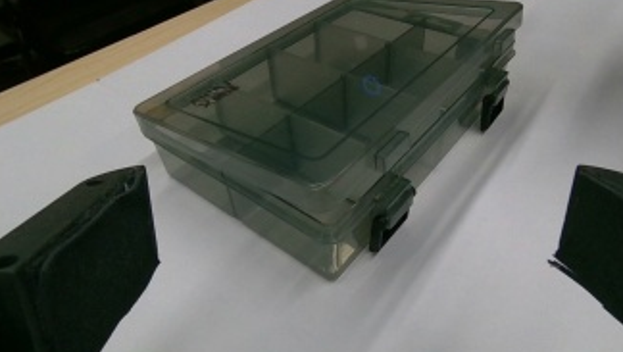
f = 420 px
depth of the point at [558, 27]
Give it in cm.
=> 36.5 centimeters.
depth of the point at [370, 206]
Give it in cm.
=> 17.6 centimeters.
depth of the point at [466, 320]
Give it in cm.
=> 17.2 centimeters.
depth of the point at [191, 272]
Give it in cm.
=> 20.1 centimeters.
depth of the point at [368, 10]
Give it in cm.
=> 31.3 centimeters.
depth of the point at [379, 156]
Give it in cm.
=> 16.6 centimeters.
